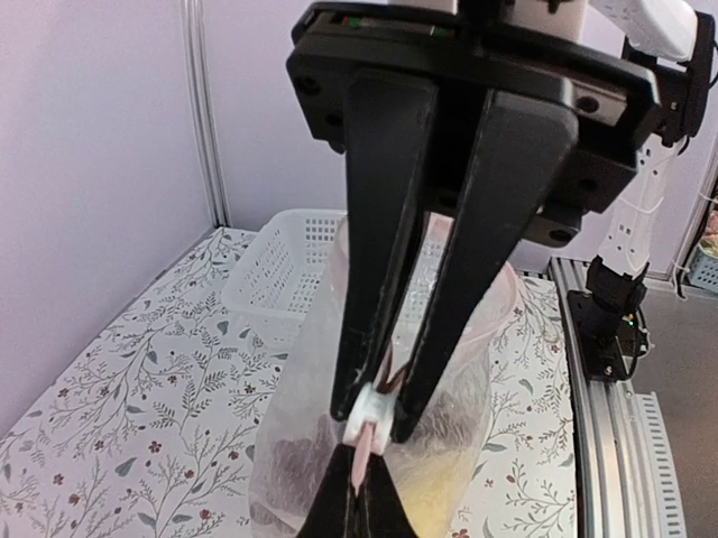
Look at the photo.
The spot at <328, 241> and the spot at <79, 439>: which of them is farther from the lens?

the spot at <328, 241>

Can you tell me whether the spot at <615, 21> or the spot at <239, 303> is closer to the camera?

the spot at <615, 21>

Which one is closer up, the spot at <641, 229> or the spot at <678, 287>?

the spot at <641, 229>

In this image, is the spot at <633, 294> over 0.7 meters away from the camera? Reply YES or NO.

NO

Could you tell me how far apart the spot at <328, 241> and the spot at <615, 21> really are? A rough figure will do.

0.53 meters

